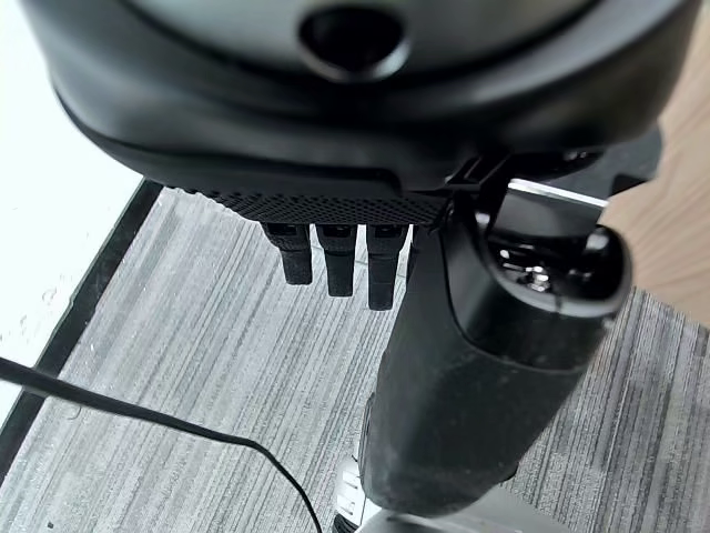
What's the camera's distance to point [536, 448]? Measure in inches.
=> 22.1
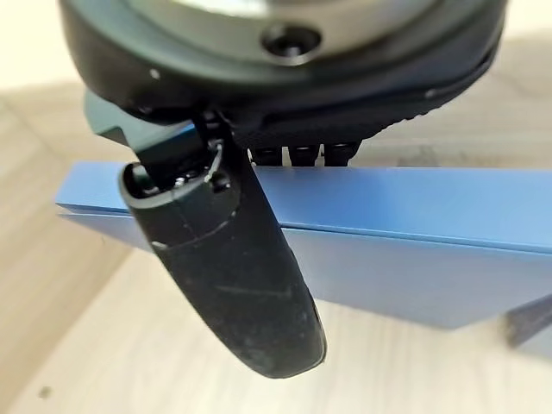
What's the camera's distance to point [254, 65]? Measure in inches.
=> 1.9
